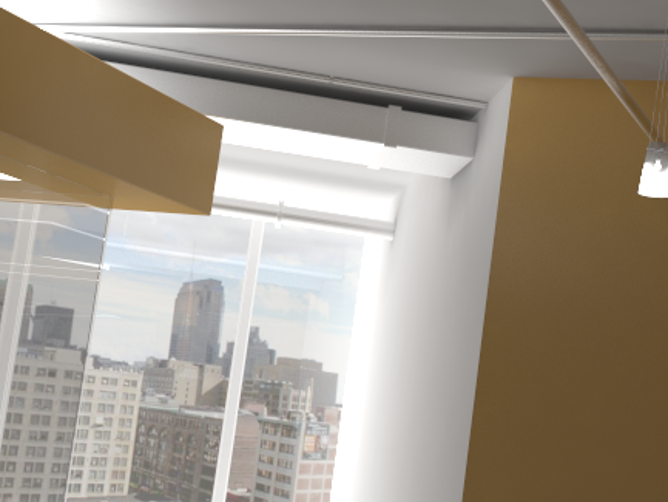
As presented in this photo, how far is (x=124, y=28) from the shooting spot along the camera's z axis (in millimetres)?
9965

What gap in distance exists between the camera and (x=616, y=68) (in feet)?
30.6

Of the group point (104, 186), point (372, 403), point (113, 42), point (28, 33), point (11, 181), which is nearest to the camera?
point (28, 33)

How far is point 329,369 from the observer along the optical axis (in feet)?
57.8

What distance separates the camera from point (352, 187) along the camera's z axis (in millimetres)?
15396

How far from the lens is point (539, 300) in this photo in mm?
9526

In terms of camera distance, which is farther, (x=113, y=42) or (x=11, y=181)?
(x=113, y=42)

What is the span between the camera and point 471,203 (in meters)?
10.8

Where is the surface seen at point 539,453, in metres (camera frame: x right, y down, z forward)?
(1.41, 1.39, 9.35)

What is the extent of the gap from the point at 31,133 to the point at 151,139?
134 cm

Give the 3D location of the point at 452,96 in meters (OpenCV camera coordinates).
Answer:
(0.93, -1.21, 10.70)

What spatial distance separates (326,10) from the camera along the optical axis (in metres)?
8.95

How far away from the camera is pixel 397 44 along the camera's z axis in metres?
9.48

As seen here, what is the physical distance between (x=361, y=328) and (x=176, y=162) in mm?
7333

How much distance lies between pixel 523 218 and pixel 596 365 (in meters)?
1.17

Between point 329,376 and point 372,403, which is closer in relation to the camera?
point 372,403

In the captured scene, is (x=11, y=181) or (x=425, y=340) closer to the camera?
(x=11, y=181)

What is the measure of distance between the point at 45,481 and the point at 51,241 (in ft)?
5.45

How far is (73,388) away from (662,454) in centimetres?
413

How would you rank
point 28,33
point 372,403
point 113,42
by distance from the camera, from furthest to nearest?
1. point 372,403
2. point 113,42
3. point 28,33

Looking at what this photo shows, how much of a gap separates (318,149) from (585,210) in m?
2.80

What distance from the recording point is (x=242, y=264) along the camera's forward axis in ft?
57.9

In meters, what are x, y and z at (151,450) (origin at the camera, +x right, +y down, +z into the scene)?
(-2.27, 2.49, 17.27)
